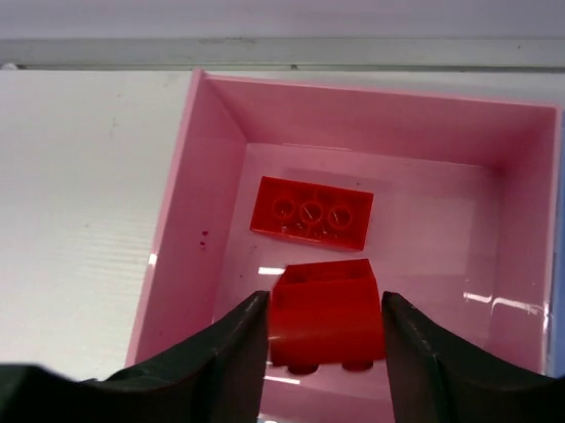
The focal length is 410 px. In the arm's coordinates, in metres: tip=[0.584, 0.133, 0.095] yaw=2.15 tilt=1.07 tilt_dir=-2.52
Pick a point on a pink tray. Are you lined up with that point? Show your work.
Pink tray: at (179, 205)
Going straight down, the gripper lands at: (327, 302)
Error right in the picture ≈ -0.069 m
Error up in the picture ≈ 0.045 m
Picture right, in the arm's axes = (cos(yaw), sin(yaw)) = (cos(2.15), sin(2.15)) = (-0.547, 0.837)
Picture up, in the arm's axes = (-sin(yaw), cos(yaw)) = (-0.837, -0.547)
Move = error right * picture right + error up * picture up = -0.069 * (-0.547, 0.837) + 0.045 * (-0.837, -0.547) = (0.000, -0.082) m
New position = tip + move = (0.584, 0.133) + (0.000, -0.082) = (0.584, 0.051) m
Distance to move = sqrt(0.000^2 + (-0.082)^2) = 0.082 m
Lined up (within 0.02 m)? 0.082 >= 0.02, so no
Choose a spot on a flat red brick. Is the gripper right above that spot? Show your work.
Flat red brick: at (313, 212)
Going straight down, the gripper lands at: (327, 302)
Error right in the picture ≈ -0.013 m
Error up in the picture ≈ 0.053 m
Picture right, in the arm's axes = (cos(yaw), sin(yaw)) = (cos(2.15), sin(2.15)) = (-0.547, 0.837)
Picture up, in the arm's axes = (-sin(yaw), cos(yaw)) = (-0.837, -0.547)
Move = error right * picture right + error up * picture up = -0.013 * (-0.547, 0.837) + 0.053 * (-0.837, -0.547) = (-0.037, -0.040) m
New position = tip + move = (0.584, 0.133) + (-0.037, -0.040) = (0.547, 0.093) m
Distance to move = sqrt((-0.037)^2 + (-0.040)^2) = 0.054 m
Lined up (within 0.02 m)? 0.054 >= 0.02, so no
